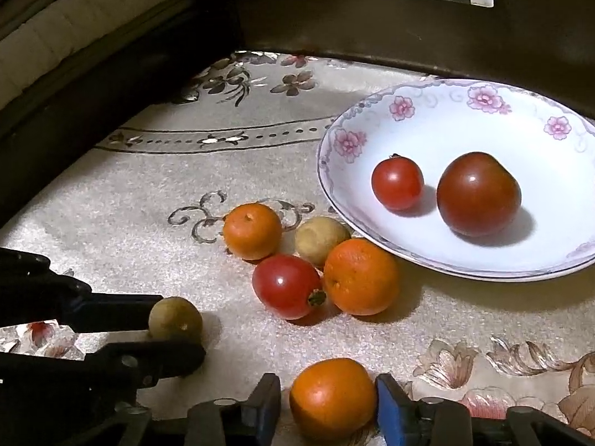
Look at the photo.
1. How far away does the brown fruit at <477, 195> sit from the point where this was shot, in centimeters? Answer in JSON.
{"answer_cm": 17.6}
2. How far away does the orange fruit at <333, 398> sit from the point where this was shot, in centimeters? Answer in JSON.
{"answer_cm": 12.5}
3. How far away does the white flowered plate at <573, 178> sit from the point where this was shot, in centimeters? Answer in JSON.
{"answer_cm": 21.3}
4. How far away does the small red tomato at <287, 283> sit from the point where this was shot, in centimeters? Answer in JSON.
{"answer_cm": 17.9}
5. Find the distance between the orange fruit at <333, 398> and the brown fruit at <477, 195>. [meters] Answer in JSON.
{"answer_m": 0.113}
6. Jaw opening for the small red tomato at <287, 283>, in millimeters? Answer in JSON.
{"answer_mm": 28}
